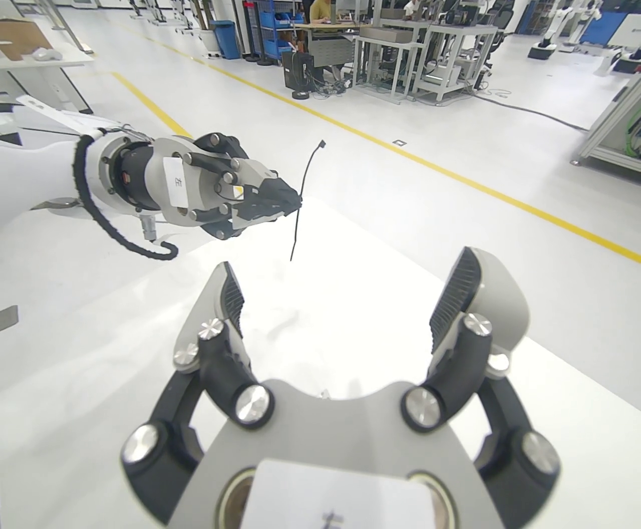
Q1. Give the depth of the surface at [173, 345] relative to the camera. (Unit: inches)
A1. Looks like 13.3 inches.

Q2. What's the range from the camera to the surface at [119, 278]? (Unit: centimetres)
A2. Depth: 113.6 centimetres.

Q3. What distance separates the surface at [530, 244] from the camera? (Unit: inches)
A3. I'd say 58.4 inches.

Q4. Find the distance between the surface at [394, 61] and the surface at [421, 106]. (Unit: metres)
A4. About 0.856 metres, straight-line.

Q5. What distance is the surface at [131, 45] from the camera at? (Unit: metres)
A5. Somewhere near 4.624 metres.

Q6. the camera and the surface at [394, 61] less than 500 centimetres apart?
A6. Yes

